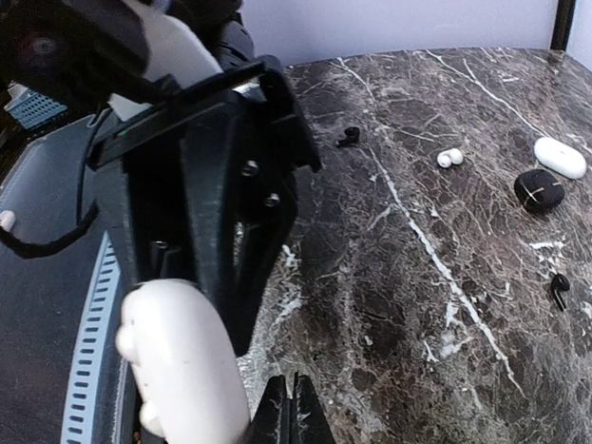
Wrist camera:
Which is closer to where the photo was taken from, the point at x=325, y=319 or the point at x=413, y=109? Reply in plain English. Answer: The point at x=325, y=319 is closer to the camera.
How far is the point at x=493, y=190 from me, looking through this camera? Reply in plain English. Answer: The camera is 11.1 inches from the point at x=493, y=190.
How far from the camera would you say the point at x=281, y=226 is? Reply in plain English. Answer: About 5.3 inches from the camera.
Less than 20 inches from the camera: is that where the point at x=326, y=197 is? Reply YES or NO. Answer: YES
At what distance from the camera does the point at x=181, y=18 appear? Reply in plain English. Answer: About 3.9 inches.
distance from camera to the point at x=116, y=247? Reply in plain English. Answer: I'd estimate 4.1 inches.
